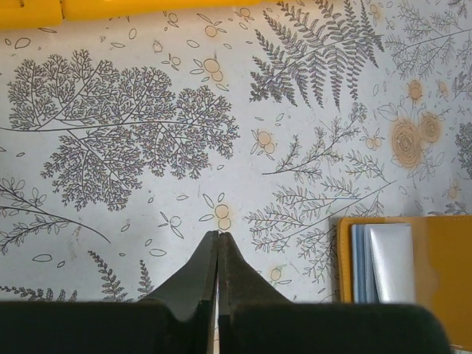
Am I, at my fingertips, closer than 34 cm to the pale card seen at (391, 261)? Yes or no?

yes

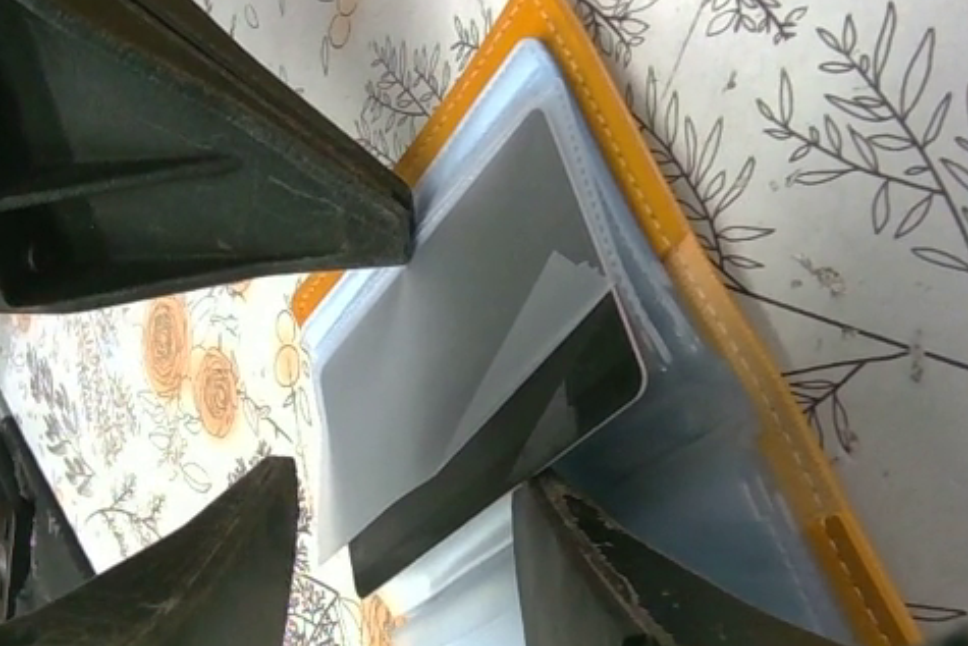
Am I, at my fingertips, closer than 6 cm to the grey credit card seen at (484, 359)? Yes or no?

yes

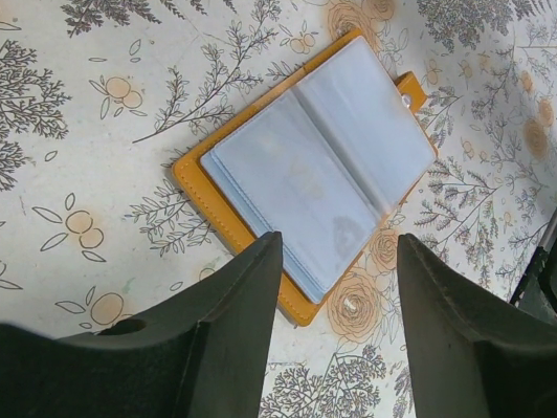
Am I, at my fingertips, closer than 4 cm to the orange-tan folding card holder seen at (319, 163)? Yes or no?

no

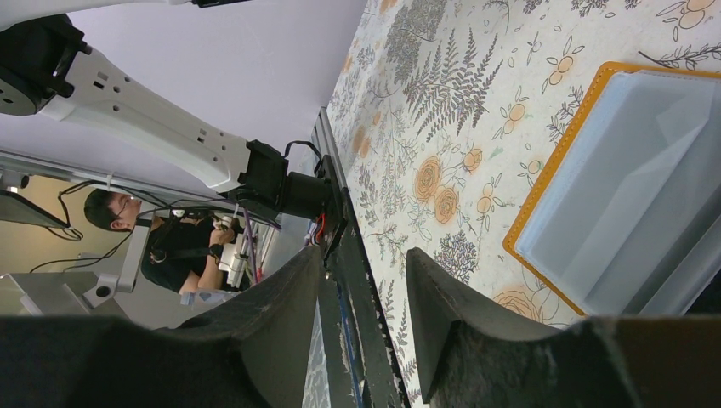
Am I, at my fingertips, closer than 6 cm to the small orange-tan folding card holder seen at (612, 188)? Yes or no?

no

